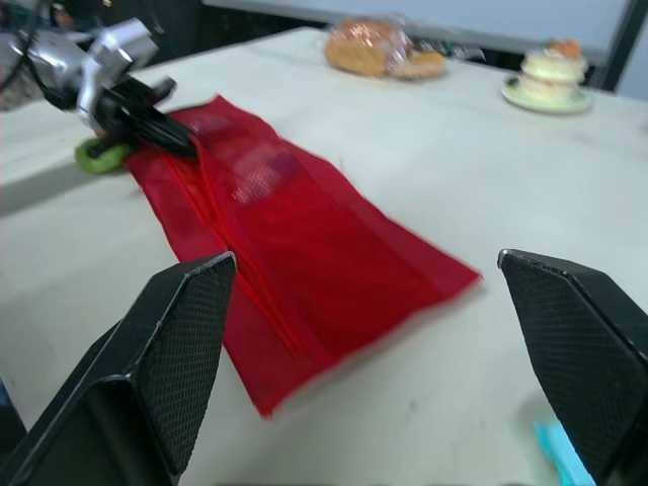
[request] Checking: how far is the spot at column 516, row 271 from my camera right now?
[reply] 3.7 inches
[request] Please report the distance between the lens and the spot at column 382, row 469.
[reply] 8.1 inches
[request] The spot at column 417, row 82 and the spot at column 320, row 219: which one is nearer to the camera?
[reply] the spot at column 320, row 219
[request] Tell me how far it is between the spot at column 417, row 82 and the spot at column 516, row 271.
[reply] 24.7 inches
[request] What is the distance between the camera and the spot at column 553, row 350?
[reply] 3.1 inches
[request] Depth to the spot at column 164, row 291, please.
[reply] 2.8 inches
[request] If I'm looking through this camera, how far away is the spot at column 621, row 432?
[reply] 2.4 inches
